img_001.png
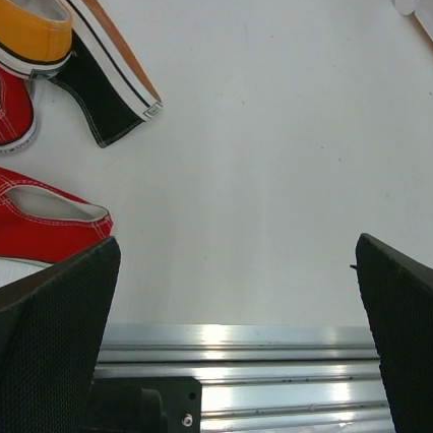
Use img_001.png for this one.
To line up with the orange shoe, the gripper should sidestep left.
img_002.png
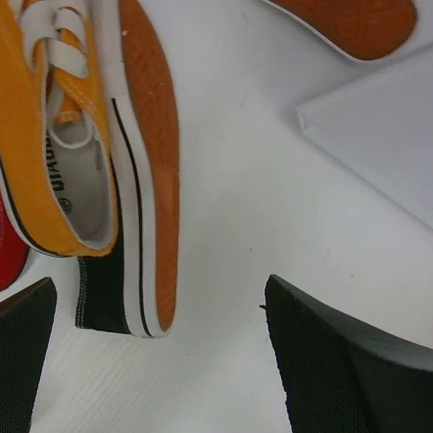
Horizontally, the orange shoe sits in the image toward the left.
